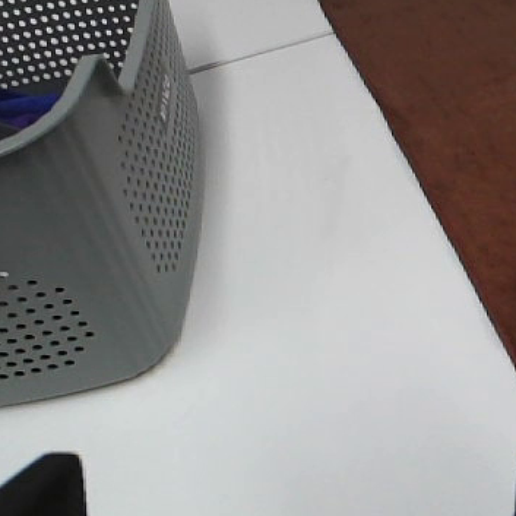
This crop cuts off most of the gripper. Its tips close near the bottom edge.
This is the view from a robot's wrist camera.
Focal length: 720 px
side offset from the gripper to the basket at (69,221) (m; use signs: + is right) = -0.111
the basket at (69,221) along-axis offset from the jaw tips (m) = 0.253
